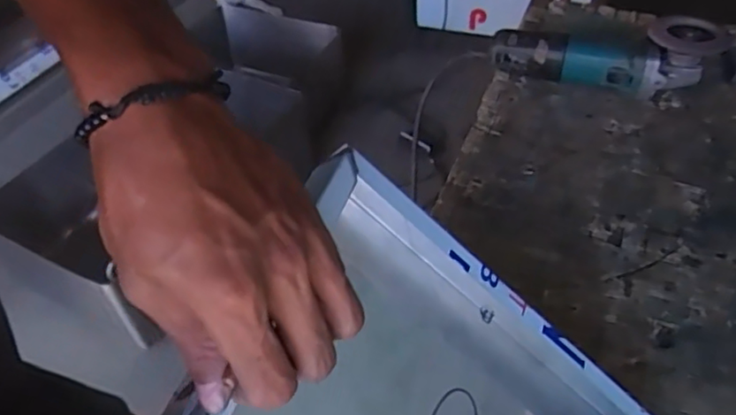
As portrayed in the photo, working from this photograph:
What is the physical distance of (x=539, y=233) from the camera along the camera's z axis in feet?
2.132

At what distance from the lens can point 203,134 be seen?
24.5 centimetres

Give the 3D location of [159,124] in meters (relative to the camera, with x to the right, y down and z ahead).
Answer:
(-0.080, -0.032, 0.232)

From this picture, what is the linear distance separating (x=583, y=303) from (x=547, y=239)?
3.27 inches

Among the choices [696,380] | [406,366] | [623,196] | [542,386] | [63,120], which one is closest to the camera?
[406,366]

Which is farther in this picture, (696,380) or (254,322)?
(696,380)

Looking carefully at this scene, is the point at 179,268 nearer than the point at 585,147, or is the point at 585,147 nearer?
the point at 179,268

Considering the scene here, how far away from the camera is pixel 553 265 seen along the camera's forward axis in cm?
62.5

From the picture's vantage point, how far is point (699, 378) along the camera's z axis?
1.746 feet

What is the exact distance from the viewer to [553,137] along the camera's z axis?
775mm

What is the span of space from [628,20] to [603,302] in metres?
0.556

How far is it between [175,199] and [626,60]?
2.326 ft

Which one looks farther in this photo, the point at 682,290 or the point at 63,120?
the point at 63,120

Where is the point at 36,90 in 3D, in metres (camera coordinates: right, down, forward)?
(-1.162, -0.409, 2.119)

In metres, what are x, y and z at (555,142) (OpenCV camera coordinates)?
(0.237, -0.081, 0.770)

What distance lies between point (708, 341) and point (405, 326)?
32.2cm

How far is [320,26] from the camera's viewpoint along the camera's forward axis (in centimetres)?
216.6

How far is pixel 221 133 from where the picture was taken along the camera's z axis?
25.2cm

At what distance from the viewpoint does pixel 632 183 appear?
707mm

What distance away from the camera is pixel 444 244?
0.412 metres

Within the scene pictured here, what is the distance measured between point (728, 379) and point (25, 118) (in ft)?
7.159

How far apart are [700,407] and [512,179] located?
0.308 metres

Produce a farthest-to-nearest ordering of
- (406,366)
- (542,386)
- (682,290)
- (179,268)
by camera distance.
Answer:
(682,290)
(542,386)
(406,366)
(179,268)
